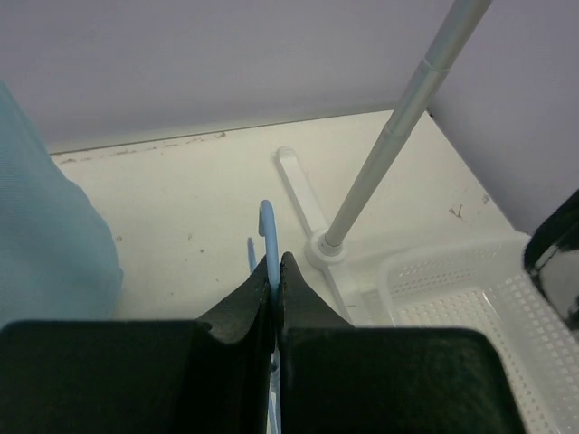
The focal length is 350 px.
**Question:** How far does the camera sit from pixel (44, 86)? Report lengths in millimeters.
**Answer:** 460 millimeters

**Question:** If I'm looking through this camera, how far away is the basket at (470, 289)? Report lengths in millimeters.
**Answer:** 533 millimeters

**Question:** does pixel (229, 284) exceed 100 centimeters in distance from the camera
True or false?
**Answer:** false

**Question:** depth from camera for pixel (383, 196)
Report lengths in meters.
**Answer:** 0.603 meters

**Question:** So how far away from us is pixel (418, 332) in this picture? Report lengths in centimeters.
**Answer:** 3.5 centimeters

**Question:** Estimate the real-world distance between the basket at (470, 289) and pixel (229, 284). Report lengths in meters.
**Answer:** 0.362 meters

